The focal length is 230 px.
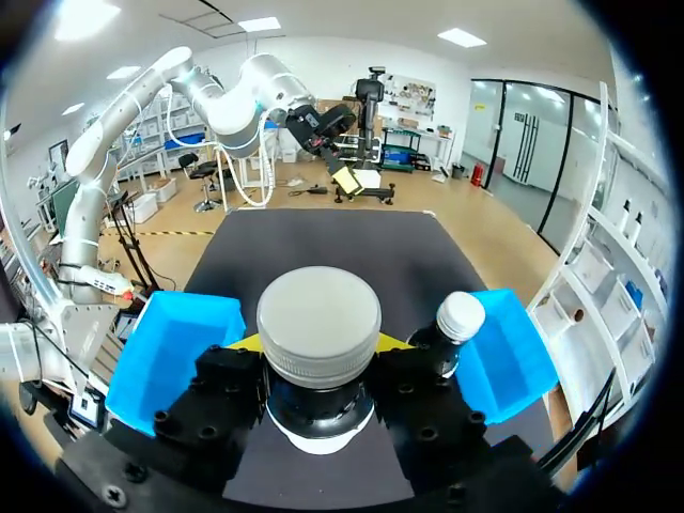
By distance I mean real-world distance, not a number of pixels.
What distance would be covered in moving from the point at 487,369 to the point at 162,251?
7.339 feet

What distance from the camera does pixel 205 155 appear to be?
125.37 inches

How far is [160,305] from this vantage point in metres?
0.30

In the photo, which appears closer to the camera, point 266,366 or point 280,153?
point 266,366

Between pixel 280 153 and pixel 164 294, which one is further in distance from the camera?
pixel 280 153

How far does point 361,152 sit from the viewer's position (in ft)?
7.71

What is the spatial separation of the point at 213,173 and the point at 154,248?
40.36 inches

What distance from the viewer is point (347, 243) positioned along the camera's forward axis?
1.849 feet

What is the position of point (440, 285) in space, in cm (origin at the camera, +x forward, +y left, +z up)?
(45.4, -24.5, -7.9)

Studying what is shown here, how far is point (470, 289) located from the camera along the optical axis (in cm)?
44.4

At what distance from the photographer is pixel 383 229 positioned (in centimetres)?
62.8

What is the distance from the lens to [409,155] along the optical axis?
367.1cm

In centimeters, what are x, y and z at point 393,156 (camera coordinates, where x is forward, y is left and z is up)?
(363.5, -112.7, 165.1)

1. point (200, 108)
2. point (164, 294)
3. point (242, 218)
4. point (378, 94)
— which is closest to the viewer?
point (164, 294)

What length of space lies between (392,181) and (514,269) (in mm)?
2154

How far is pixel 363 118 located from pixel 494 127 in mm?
2891

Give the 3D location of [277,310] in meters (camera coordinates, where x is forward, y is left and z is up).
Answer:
(0.070, 0.017, -0.019)

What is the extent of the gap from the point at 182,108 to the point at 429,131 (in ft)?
15.43

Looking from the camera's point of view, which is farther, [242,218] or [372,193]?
[372,193]

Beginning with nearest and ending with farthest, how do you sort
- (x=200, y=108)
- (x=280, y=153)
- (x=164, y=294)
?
1. (x=164, y=294)
2. (x=200, y=108)
3. (x=280, y=153)

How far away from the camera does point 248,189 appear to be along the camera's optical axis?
270.5cm

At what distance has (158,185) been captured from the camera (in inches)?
92.23

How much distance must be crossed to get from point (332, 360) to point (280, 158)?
4.12m
